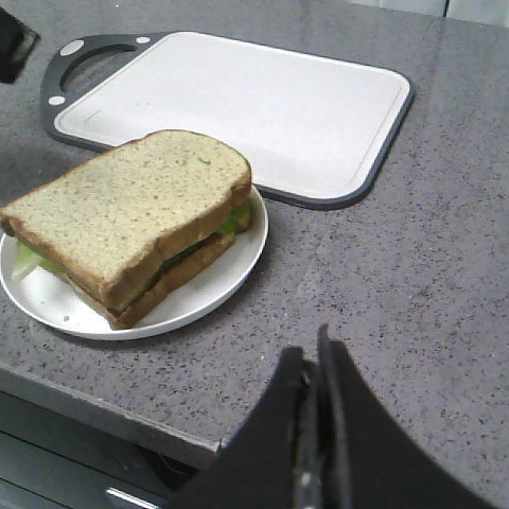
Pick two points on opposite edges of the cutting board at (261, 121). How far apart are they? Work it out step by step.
Actual size ~ 36.1 cm
Endpoints: (43, 79), (389, 146)
Size in pixels = sqrt((389 - 43)**2 + (146 - 79)**2) = 352 px
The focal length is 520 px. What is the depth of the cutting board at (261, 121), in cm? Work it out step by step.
Depth = focal length * actual size / size in pixels = 520 * 36.1 / 352 = 53.3 cm
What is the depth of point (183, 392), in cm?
30.8
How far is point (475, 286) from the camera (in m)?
0.370
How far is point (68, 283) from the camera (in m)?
0.354
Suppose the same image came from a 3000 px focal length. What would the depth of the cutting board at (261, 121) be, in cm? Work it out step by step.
Depth = focal length * actual size / size in pixels = 3000 * 36.1 / 352 = 307.7 cm
